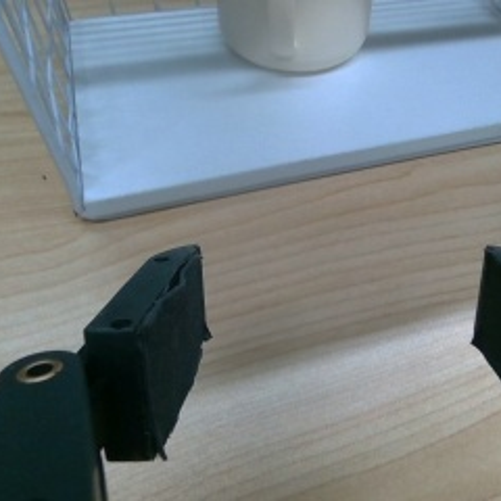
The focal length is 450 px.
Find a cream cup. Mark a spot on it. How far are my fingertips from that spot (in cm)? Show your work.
Where the fingertips would meet: pixel (335, 280), depth ~ 11.4 cm
Cream cup: pixel (293, 32), depth ~ 22.4 cm
Ahead = object depth - fingertip depth = 22.4 - 11.4 = 11.0 cm
Right of the fingertips ~ -1.1 cm
Down from the fingertips ~ -11.6 cm
Total distance = sqrt(ahead**2 + right**2 + down**2) = sqrt(11.0**2 + (-1.1)**2 + (-11.6)**2) = 16.0 cm
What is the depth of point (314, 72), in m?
0.25
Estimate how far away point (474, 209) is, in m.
0.21
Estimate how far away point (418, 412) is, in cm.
15.6
